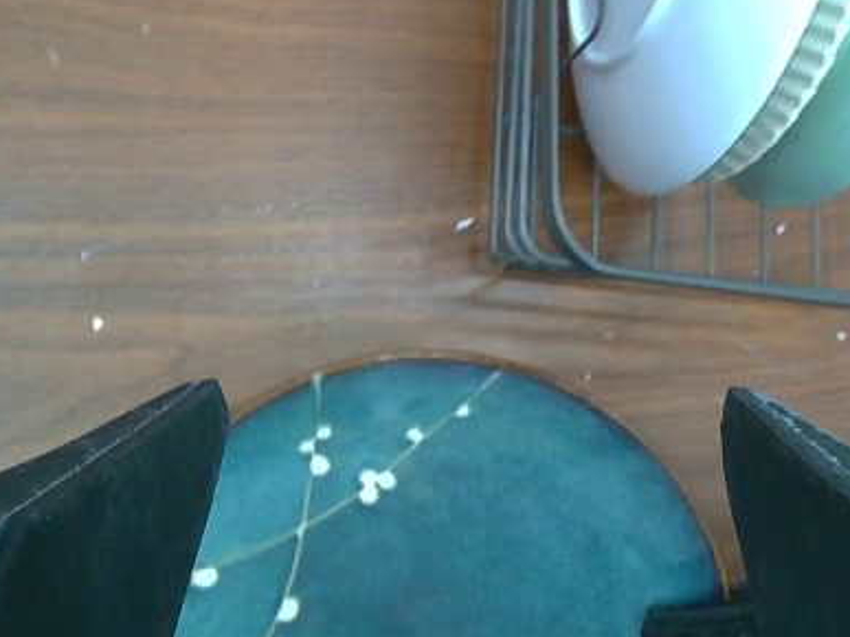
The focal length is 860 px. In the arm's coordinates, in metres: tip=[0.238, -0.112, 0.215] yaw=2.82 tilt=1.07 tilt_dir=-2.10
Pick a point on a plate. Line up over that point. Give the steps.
Plate: pixel (446, 620)
Going straight down, the gripper lands at: (320, 413)
Gap right in the image ≈ 0.053 m
Gap up in the image ≈ -0.075 m
Image right, in the arm's axes = (cos(yaw), sin(yaw)) = (cos(2.82), sin(2.82)) = (-0.949, 0.316)
Image up, in the arm's axes = (-sin(yaw), cos(yaw)) = (-0.316, -0.949)
Move = gap right · image right + gap up · image up = 0.053 · (-0.949, 0.316) + (-0.075) · (-0.316, -0.949) = (-0.027, 0.088) m
Target = tip + move = (0.238, -0.112) + (-0.027, 0.088) = (0.211, -0.024) m
Length of the move = √((-0.027)² + 0.088²) = 0.092 m
Lined up to begin with (within 0.02 m)? 0.092 ≥ 0.02, so no
